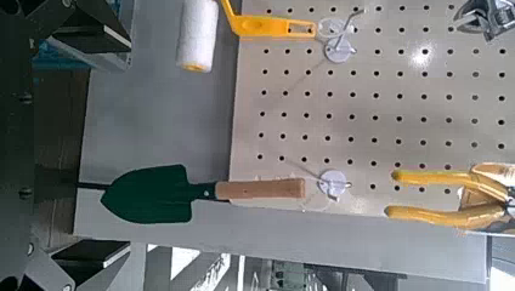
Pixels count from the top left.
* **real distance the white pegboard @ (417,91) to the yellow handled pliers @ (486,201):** 150 mm
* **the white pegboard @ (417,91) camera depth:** 328 mm
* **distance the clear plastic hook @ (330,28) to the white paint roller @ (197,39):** 178 mm
